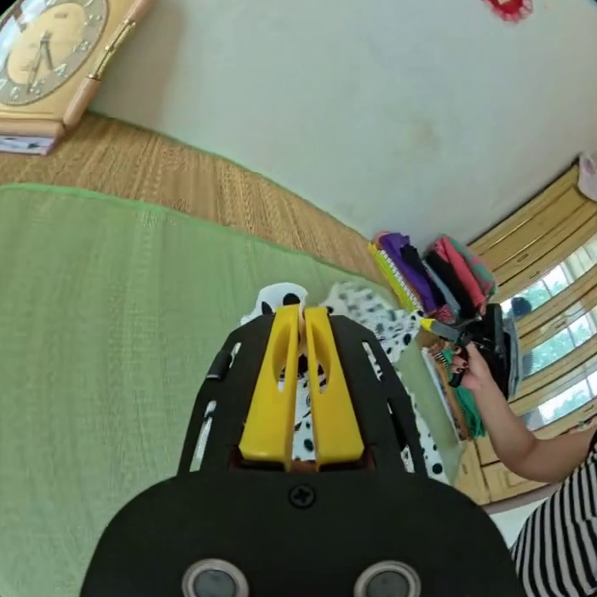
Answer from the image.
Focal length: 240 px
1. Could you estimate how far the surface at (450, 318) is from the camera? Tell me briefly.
In camera coordinates, the surface at (450, 318) has a depth of 102.3 cm.
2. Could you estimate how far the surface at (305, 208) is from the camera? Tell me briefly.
In camera coordinates, the surface at (305, 208) has a depth of 72.0 cm.
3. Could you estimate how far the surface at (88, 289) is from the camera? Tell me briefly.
In camera coordinates, the surface at (88, 289) has a depth of 21.5 cm.
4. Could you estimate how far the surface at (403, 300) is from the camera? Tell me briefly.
In camera coordinates, the surface at (403, 300) has a depth of 88.8 cm.
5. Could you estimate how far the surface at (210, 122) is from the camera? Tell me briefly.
In camera coordinates, the surface at (210, 122) has a depth of 46.4 cm.
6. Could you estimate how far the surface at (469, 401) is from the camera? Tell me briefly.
In camera coordinates, the surface at (469, 401) has a depth of 62.9 cm.
